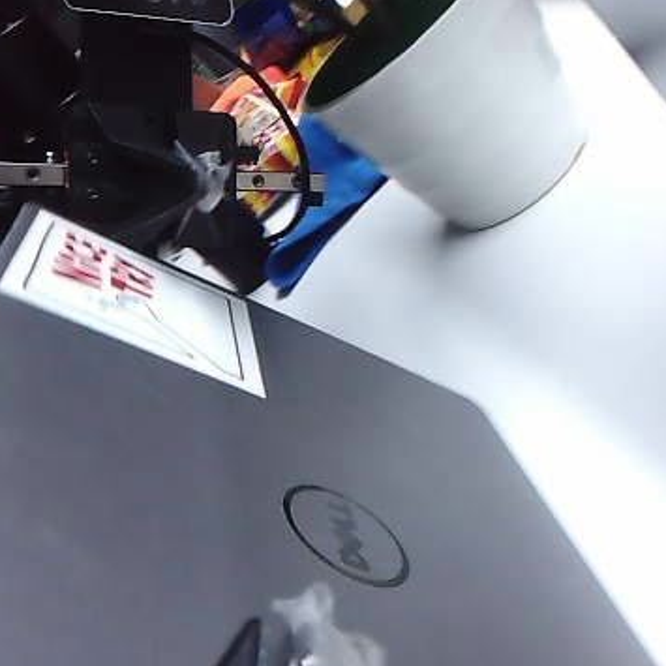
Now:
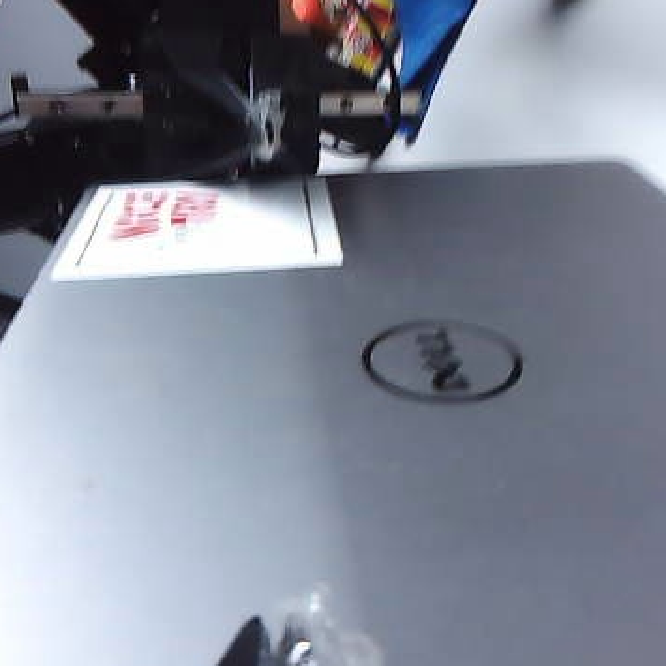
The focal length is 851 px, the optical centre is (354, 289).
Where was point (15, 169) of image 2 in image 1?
out of view
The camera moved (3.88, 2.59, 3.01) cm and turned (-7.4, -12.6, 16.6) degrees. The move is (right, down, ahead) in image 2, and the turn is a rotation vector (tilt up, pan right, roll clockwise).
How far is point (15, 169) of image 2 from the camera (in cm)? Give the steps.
Same point in image 1: out of view, so can't triangulate
Depth ~ 40.9 cm
